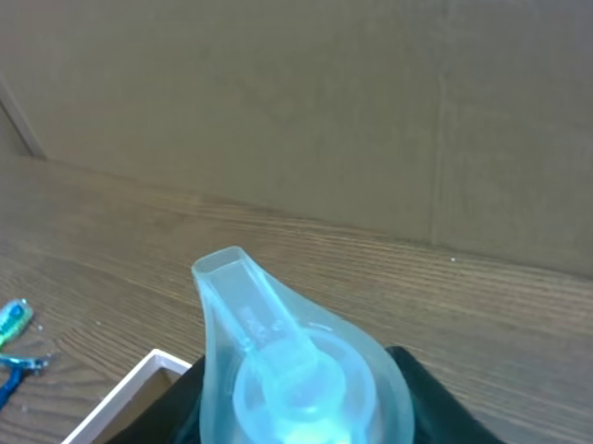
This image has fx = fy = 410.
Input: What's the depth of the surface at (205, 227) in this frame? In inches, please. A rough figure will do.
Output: ~20 inches
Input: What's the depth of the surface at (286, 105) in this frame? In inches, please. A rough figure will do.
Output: ~16 inches
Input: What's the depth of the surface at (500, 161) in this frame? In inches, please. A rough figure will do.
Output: ~13 inches
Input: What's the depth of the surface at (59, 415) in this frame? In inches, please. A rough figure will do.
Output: ~12 inches
